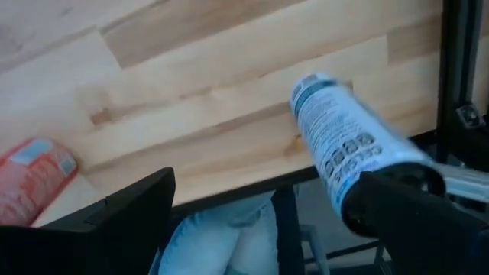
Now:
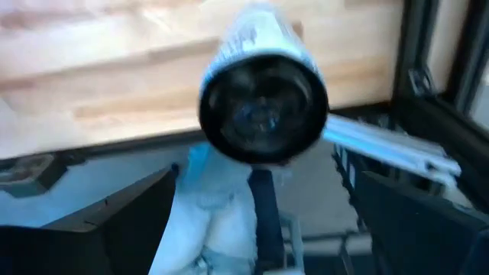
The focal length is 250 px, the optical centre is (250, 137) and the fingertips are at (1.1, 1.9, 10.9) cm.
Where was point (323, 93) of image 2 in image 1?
[440, 178]
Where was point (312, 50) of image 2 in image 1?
[367, 102]
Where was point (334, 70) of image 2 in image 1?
[388, 114]
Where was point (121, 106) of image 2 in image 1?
[192, 172]
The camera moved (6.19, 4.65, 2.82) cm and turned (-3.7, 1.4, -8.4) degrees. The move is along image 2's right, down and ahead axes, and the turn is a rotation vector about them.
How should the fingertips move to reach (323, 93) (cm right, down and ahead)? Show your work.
Match in image 1: (440, 178)
Lens distortion: small
Without the rotation = (440, 178) rotated by (3.7, -1.4, 8.4) degrees = (422, 187)
Disparity in x = 422 - 323 = 99 px
Pixels from centre = 422 - 250 = 172 px
Depth = (focal length * move right - pixels from centre * move ahead) / disparity = (250 * 6.19 - 172 * 2.82) / 99 = (1547.5 - 485.04) / 99 = 1062.46 / 99 = 10.7 cm
Right of the camera = (x - centre x) * depth / focal length = (323 - 250) * 10.7 / 250 = 3.1 cm
Down from the camera = (y - centre y) * depth / focal length = (93 - 137) * 10.7 / 250 = -1.9 cm
Offset = (right, down, depth) - fingertips = (3.1, -1.9, 10.7) - (1.1, 1.9, 10.9) = (2.0, -3.8, -0.2) cm
Between the fingers? no
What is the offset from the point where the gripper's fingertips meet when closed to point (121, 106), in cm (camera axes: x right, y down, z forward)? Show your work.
Match in image 1: (192, 172)
Lens distortion: small
Without the rotation = (192, 172) rotated by (3.7, -1.4, 8.4) degrees = (183, 147)
Disparity in x = 183 - 121 = 62 px
Pixels from centre = 183 - 250 = -67 px
Depth = (focal length * move right - pixels from centre * move ahead) / disparity = (250 * 6.19 - (-67) * 2.82) / 62 = (1547.5 - (-188.94)) / 62 = 1736.44 / 62 = 28.0 cm
Right of the camera: about -14.6 cm
Down from the camera: about -3.5 cm
Offset = (right, down, depth) - fingertips = (-14.6, -3.5, 28.0) - (1.1, 1.9, 10.9) = (-15.7, -5.4, 17.1) cm
Between the fingers? no
